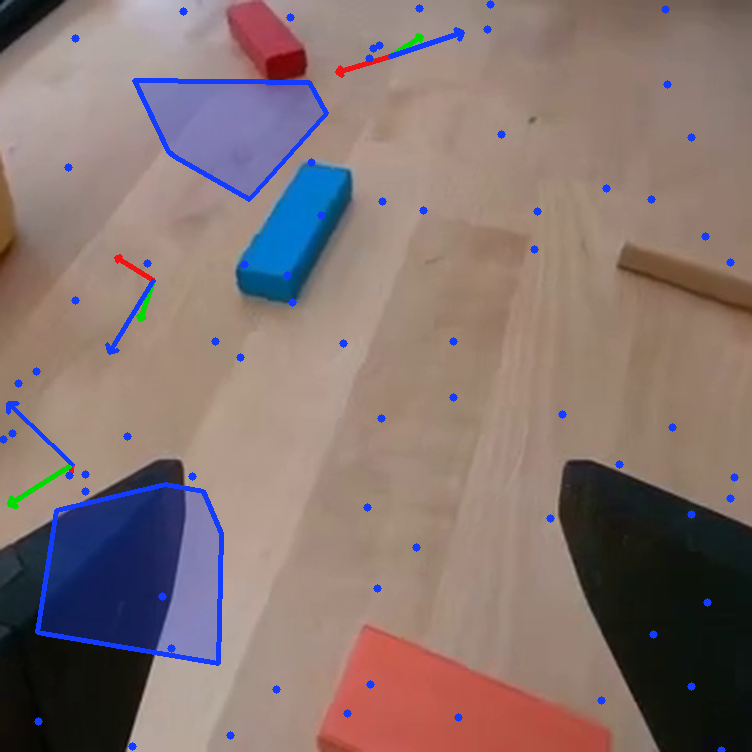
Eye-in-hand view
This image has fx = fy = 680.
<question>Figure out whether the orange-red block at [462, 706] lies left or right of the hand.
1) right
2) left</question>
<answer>1</answer>
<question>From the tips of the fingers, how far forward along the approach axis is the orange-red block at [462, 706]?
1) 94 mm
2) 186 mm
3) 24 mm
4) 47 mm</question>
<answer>3</answer>
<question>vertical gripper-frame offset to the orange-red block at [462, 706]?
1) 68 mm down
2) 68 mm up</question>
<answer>1</answer>
